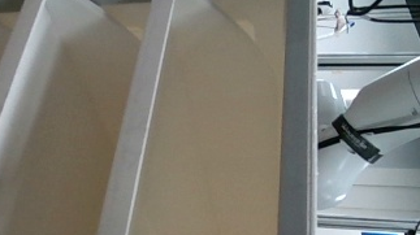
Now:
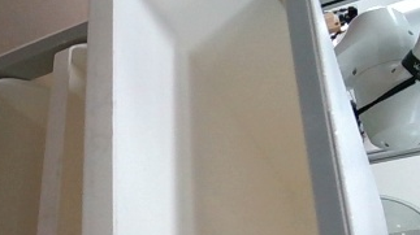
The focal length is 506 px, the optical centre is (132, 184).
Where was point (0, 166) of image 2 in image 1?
out of view
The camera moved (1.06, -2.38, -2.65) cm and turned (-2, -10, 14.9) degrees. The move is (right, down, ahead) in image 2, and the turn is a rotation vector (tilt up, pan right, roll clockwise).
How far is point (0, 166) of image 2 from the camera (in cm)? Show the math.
Same point in image 1: out of view, so can't triangulate
Depth: about 31.0 cm
